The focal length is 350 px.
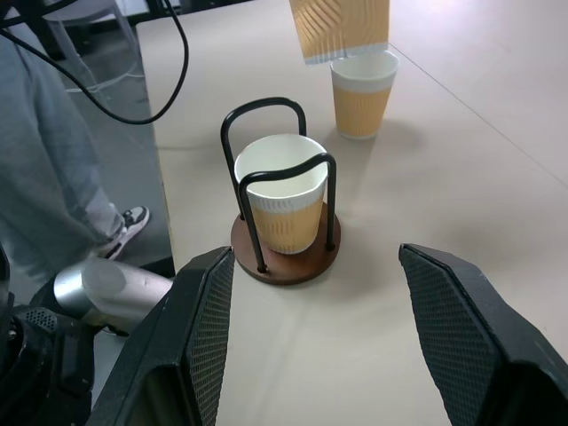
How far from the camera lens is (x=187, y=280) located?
7.8 cm

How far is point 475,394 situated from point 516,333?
1.4cm

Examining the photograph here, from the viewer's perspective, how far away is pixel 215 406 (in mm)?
77

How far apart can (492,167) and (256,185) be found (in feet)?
0.886

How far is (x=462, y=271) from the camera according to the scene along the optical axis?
0.078 meters

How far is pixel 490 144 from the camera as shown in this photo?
1.270ft

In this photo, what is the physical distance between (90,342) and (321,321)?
0.299 m

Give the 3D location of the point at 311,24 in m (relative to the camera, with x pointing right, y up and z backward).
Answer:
(0.021, 0.133, -0.244)

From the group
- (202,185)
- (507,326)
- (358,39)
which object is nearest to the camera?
(507,326)

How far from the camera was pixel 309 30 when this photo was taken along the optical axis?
9.73 inches

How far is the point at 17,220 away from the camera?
830 mm

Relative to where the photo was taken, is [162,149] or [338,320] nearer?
[338,320]

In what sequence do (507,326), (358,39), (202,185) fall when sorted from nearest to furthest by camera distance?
(507,326) < (358,39) < (202,185)

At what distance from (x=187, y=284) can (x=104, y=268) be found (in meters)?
0.474

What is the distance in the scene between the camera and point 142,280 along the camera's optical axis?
53.0cm

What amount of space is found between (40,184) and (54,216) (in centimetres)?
10.2

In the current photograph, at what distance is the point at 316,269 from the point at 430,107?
0.278m

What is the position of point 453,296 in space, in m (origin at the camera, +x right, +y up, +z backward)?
(0.036, -0.017, -0.074)

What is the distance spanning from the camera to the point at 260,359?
0.858 feet

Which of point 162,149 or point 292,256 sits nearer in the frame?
point 292,256

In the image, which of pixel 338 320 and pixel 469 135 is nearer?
pixel 338 320

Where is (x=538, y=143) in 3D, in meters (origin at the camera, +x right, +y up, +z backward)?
(0.280, 0.078, -0.380)

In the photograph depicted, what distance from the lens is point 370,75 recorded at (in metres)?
0.387
